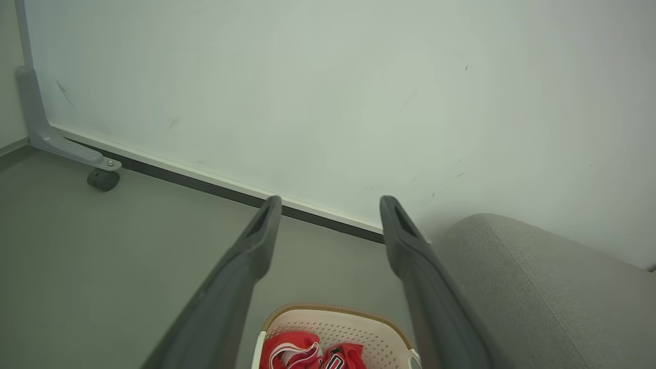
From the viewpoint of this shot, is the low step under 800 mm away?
No low step in view, so I can't say.
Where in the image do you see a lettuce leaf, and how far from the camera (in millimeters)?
I can't tell, because I don't see any lettuce leaf.
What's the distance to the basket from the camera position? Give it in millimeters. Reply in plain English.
The camera is 495 mm from the basket.
